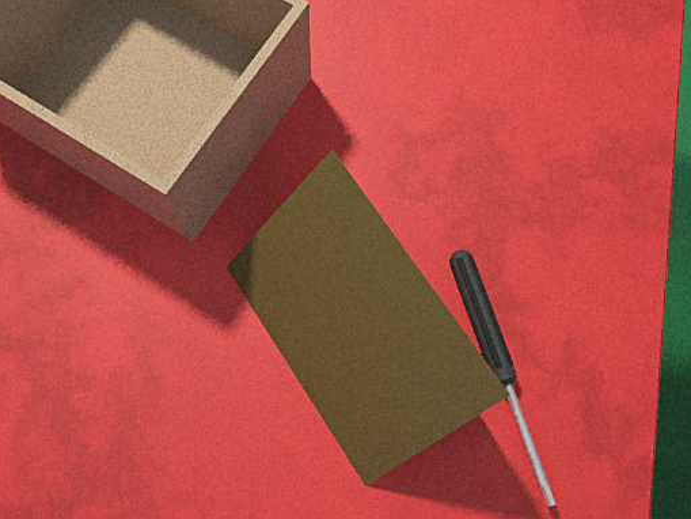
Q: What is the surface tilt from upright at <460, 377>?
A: About 45°
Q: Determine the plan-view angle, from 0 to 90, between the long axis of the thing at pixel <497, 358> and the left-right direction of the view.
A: About 73°
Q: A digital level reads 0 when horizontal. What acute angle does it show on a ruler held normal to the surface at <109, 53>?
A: About 90°
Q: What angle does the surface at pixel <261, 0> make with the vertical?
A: About 0°
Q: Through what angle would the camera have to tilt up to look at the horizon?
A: About 74°
